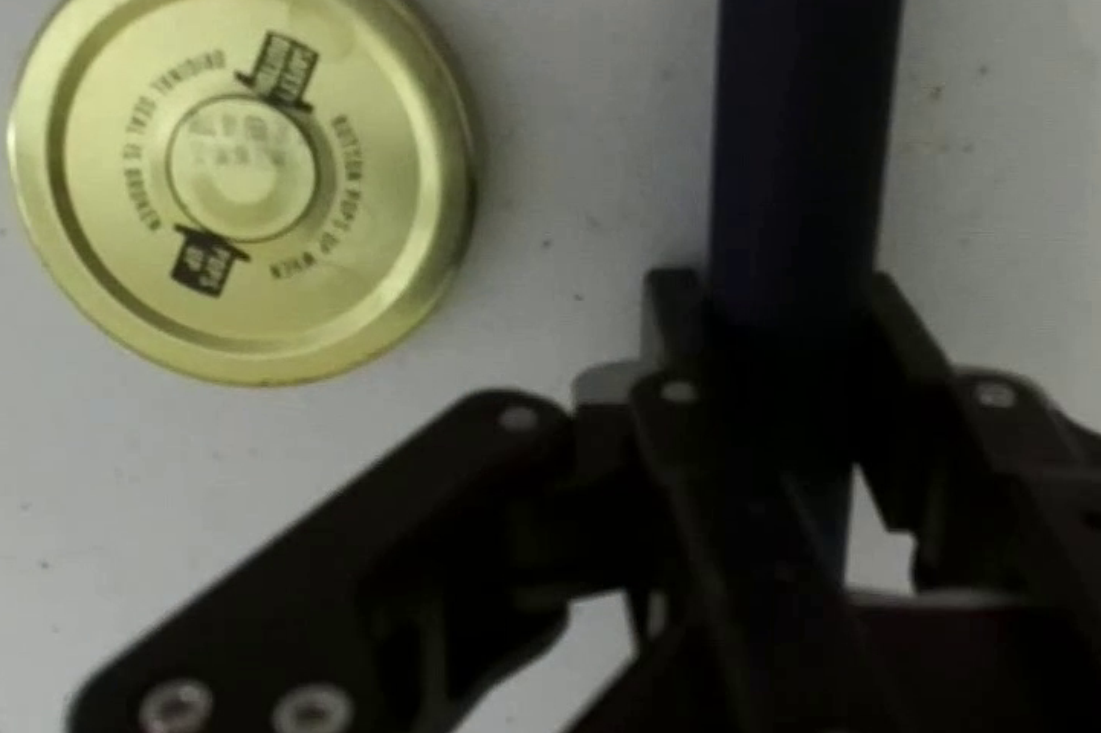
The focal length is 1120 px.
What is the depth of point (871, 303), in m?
0.157
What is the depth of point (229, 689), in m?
0.082
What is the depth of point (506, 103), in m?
0.164
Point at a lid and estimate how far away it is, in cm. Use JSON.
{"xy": [243, 171], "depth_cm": 15.8}
